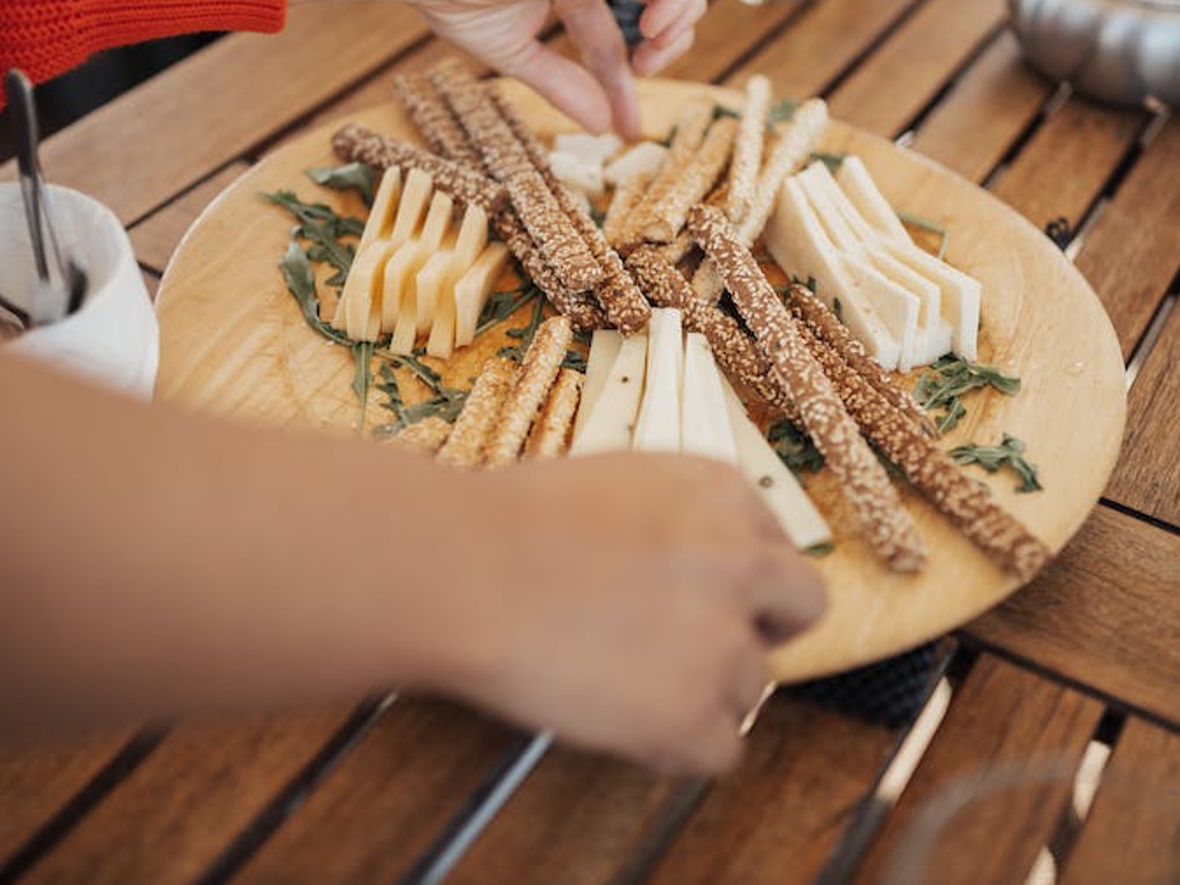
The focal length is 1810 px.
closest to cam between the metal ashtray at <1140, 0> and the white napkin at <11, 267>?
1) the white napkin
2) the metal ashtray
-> 1
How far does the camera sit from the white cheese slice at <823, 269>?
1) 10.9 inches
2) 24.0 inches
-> 2
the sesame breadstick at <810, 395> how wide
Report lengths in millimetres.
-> 12 millimetres.
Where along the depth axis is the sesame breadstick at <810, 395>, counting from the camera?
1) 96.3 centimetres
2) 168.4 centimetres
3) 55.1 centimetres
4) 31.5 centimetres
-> 3
